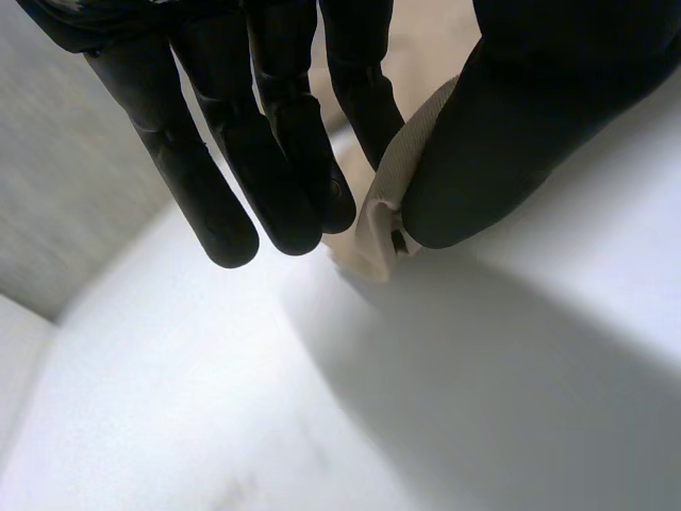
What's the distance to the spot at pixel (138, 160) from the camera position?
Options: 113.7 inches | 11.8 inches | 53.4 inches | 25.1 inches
25.1 inches
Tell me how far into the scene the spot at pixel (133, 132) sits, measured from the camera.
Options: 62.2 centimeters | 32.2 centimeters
62.2 centimeters
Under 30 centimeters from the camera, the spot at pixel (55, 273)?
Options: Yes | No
No
